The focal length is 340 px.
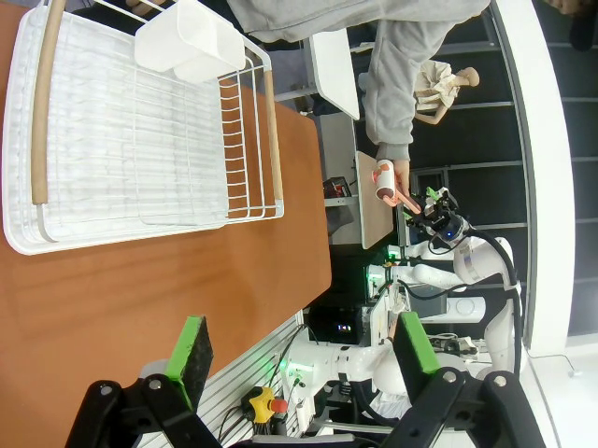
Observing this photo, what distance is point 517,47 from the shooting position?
2.796m

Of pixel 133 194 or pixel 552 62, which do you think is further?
pixel 552 62

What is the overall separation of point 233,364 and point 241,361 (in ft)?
0.111

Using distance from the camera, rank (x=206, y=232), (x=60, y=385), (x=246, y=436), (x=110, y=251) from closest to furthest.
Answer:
(x=60, y=385)
(x=110, y=251)
(x=206, y=232)
(x=246, y=436)

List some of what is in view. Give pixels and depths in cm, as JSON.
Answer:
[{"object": "table", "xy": [141, 281], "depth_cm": 44.3}]

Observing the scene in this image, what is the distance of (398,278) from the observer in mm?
2173

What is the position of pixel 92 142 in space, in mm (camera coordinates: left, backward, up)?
(268, -375, 113)

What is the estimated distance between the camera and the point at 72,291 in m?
0.336

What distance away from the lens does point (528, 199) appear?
3199mm

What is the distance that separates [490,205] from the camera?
11.209 ft

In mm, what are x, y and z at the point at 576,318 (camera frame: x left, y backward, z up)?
(-3343, -2978, -1079)

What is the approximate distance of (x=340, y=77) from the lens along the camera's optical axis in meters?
1.330

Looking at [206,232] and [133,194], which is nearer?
[133,194]

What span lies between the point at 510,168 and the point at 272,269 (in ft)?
11.621

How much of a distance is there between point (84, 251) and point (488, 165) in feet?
12.800

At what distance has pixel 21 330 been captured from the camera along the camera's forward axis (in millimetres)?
264

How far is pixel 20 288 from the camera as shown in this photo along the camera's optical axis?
271mm

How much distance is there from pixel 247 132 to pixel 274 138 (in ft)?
0.608
